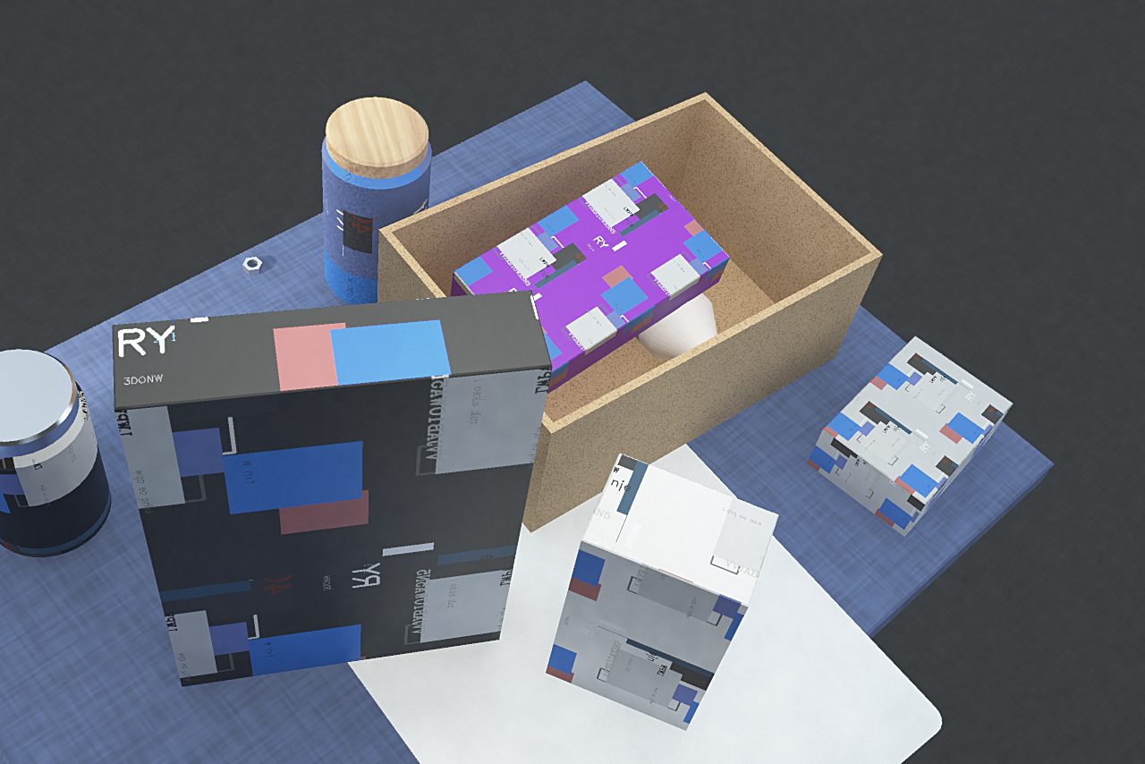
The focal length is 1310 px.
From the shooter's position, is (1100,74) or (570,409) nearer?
(570,409)

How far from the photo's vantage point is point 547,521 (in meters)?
0.908

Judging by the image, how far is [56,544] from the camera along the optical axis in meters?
0.831

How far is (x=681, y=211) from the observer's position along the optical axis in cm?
96.2

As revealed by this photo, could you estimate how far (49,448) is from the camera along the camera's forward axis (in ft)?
2.509

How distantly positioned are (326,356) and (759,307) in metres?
0.524

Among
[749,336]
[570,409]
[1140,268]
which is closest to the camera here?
[749,336]

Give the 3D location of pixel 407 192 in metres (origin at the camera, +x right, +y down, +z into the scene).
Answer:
(-0.115, -0.132, 0.913)

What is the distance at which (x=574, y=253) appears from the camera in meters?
0.932

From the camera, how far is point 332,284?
999mm

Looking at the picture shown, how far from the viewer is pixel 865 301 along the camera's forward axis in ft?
6.422

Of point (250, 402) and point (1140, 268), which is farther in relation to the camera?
point (1140, 268)

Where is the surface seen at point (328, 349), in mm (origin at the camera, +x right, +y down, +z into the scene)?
(-114, -15, 611)

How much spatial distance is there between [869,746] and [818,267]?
35.8cm

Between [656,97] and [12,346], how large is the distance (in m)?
1.081

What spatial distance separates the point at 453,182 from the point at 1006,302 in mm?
1176

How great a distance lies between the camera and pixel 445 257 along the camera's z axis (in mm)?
956

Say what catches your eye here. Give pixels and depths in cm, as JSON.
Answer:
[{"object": "jar", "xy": [369, 187], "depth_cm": 89.8}]
